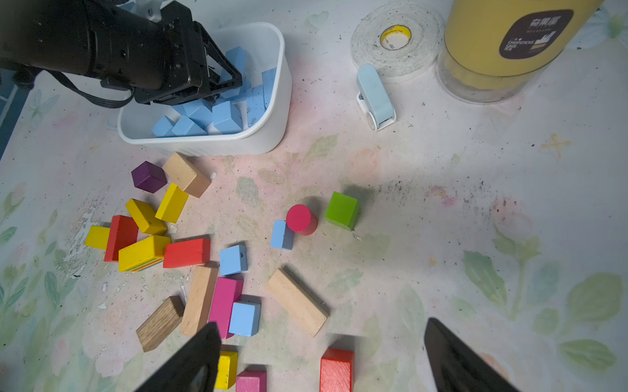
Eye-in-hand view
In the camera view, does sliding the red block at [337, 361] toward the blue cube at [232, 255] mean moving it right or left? Left.
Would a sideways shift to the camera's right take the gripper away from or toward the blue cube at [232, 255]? Away from.
